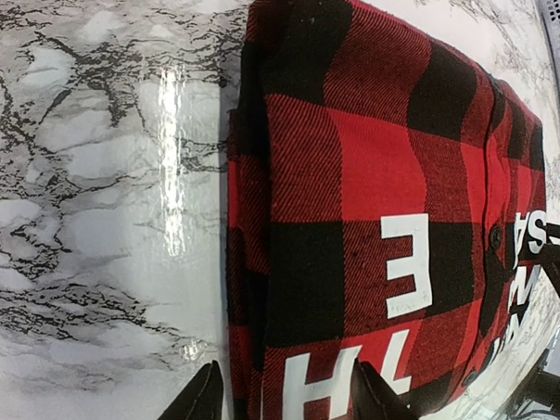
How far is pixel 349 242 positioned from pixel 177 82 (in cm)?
8.1

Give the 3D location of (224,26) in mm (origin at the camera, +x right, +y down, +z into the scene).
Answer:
(-22, -73, 108)

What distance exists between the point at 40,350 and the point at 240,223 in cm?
9.2

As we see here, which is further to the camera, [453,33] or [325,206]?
[453,33]

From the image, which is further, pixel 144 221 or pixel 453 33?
pixel 453 33

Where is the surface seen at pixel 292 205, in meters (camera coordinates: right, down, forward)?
(0.003, -0.001, 0.087)

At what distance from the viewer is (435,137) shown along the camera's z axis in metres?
0.119

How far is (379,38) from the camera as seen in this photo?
0.296 ft

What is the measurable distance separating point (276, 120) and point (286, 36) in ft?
0.085

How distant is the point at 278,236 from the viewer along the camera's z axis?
8.6 cm

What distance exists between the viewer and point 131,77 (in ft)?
0.311

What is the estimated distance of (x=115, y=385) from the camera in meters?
0.098

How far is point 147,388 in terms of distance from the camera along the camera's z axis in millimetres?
104

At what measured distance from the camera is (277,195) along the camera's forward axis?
0.086 meters

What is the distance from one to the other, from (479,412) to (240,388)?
34.9 cm

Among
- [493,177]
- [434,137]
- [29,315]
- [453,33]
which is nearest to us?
[29,315]

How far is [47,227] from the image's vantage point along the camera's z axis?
8.6cm
